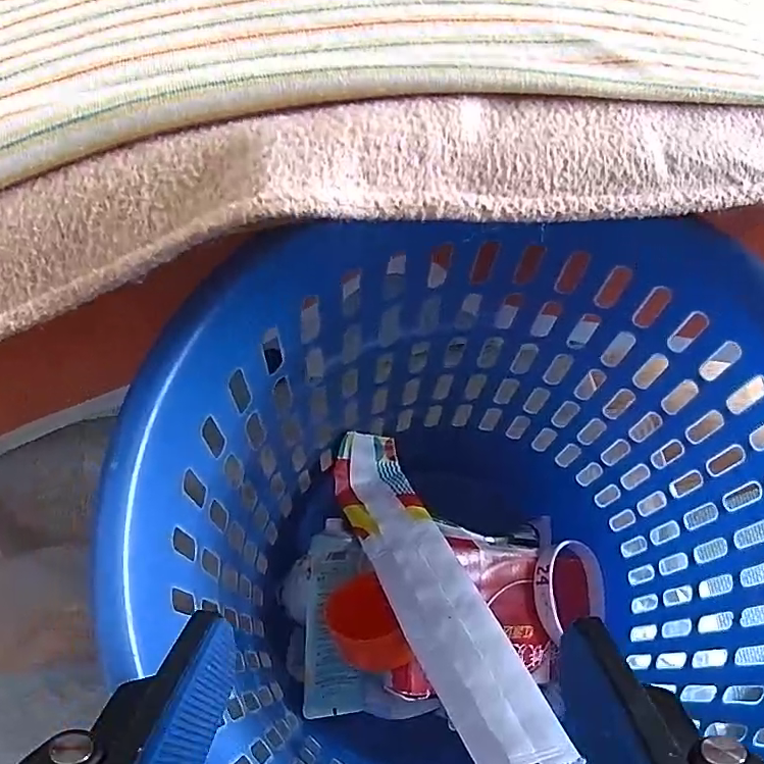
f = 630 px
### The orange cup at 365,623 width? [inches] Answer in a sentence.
To fit around the orange cup at 365,623, the fingers should spread 1.2 in.

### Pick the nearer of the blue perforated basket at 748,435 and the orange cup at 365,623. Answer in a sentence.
When the blue perforated basket at 748,435 and the orange cup at 365,623 are compared by distance to the camera, the closer is the blue perforated basket.

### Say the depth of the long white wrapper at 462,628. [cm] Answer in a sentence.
In camera coordinates, the long white wrapper at 462,628 has a depth of 24.9 cm.

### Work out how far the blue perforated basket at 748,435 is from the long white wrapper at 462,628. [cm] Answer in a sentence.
The Euclidean distance from the blue perforated basket at 748,435 to the long white wrapper at 462,628 measures 14.1 cm.

